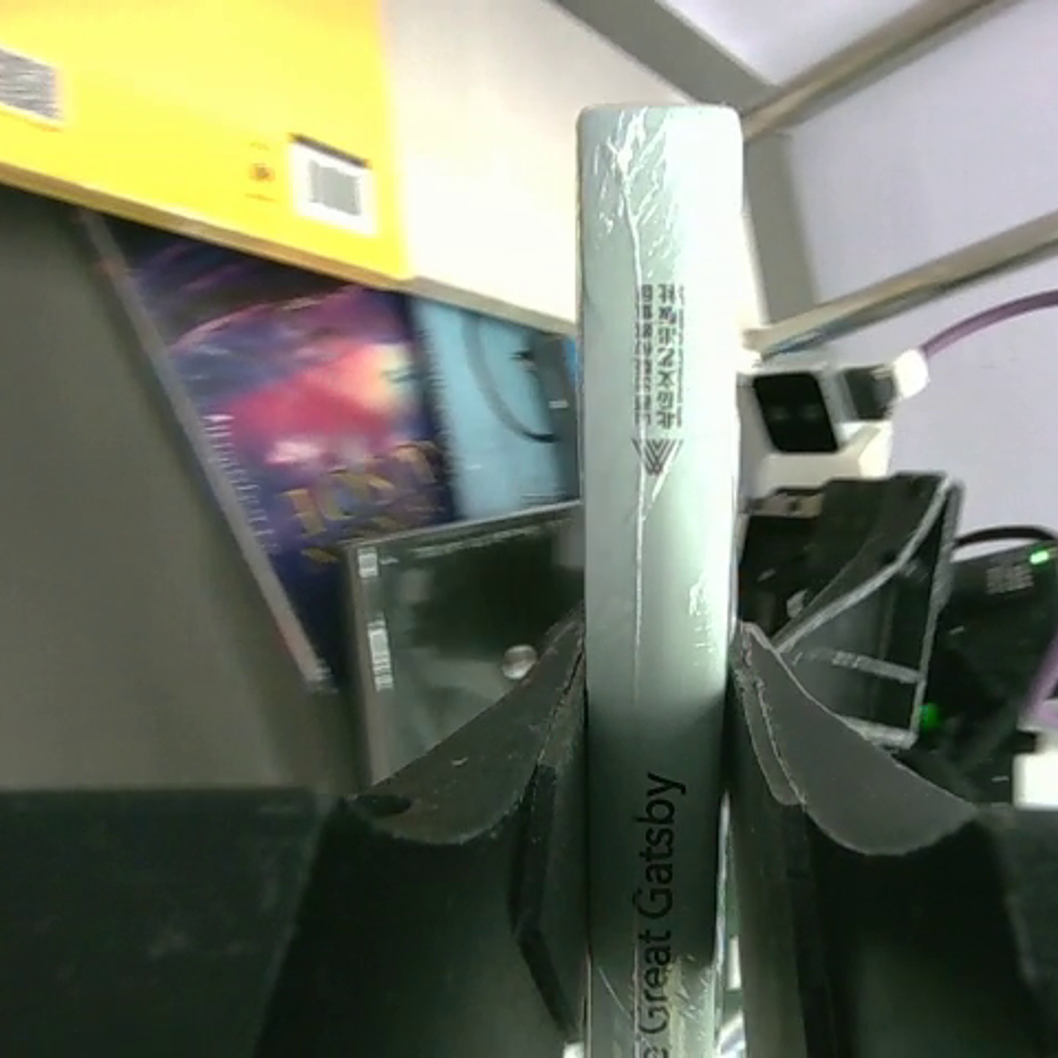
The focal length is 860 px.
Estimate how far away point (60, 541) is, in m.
0.296
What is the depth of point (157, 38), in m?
0.277
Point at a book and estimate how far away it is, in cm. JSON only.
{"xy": [289, 364], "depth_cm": 36.0}
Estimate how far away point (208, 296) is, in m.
0.337
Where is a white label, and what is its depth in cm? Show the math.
Pixel: (333, 192)
Opposite edges: (291, 174), (373, 200)
Size in pixels = √((373 - 291)² + (200 - 174)²) = 86 px
Real size ≈ 3.2 cm
Depth = focal length · real size / size in pixels = 860 · 3.2 / 86 = 32.0 cm
